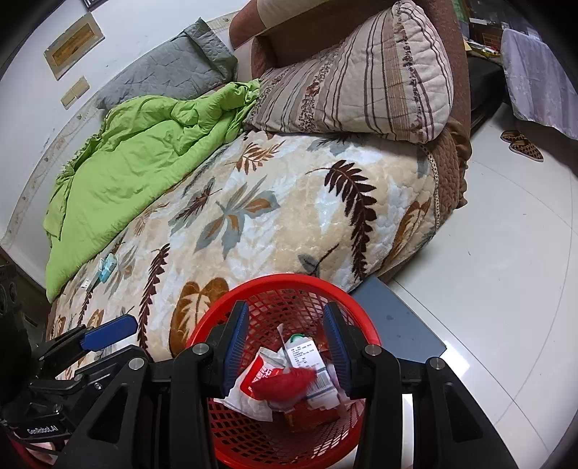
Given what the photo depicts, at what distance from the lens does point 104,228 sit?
600mm

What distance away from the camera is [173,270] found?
330mm

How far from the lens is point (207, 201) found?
0.454 m

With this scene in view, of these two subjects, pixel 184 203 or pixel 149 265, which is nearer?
pixel 149 265

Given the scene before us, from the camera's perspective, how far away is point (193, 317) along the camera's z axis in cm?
27.0

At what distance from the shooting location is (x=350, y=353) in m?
0.075

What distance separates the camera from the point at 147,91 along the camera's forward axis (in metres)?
0.628

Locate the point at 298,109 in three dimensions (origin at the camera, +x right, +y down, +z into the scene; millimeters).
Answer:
(31, -321, 436)

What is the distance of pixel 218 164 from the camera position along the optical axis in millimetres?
531

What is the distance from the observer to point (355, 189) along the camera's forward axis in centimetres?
29.1

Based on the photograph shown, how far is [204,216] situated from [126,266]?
9.93 inches

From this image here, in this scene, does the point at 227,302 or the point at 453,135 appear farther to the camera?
the point at 453,135

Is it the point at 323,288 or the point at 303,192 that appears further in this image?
the point at 303,192

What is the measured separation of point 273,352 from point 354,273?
0.165m

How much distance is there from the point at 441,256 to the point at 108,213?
116.0 cm

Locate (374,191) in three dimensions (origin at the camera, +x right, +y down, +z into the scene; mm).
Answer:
(123, -81, 283)

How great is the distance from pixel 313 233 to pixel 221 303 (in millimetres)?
140
